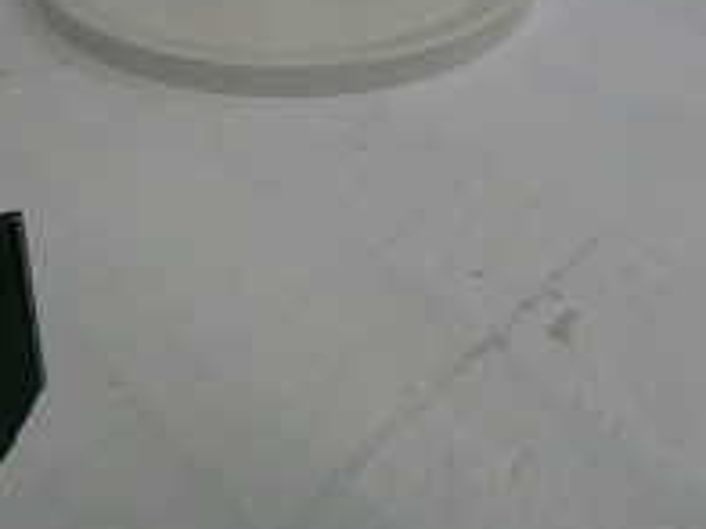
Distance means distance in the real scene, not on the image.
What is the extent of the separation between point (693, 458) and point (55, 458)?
0.134 meters

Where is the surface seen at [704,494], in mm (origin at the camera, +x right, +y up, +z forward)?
(72, -47, 166)

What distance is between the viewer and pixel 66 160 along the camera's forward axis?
22.9 cm

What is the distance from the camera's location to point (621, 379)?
184 millimetres

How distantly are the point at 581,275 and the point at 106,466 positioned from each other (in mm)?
125

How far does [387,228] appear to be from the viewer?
21.5cm

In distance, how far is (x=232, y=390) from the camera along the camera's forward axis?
0.178 metres

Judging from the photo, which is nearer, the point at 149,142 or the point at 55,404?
the point at 55,404

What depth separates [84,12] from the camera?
0.878 feet

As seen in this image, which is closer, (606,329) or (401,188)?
(606,329)

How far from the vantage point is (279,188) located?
0.734ft

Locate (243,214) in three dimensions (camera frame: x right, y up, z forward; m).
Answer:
(-0.031, 0.014, 0.216)

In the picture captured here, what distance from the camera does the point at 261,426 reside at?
0.564ft

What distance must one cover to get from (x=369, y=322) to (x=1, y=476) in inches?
3.44

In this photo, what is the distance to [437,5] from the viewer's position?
27.9 cm

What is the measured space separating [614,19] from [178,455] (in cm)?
23.2

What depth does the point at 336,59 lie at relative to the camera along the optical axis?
253 mm

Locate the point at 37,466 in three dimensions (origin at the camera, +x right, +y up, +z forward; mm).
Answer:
(-65, -42, 163)

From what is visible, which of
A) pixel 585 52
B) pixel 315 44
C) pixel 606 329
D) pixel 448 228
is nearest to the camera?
pixel 606 329

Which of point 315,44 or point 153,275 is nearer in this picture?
point 153,275

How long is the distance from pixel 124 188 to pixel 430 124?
0.097 metres

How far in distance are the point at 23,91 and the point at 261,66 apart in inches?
3.14

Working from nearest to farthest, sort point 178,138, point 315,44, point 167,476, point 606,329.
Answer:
point 167,476 → point 606,329 → point 178,138 → point 315,44
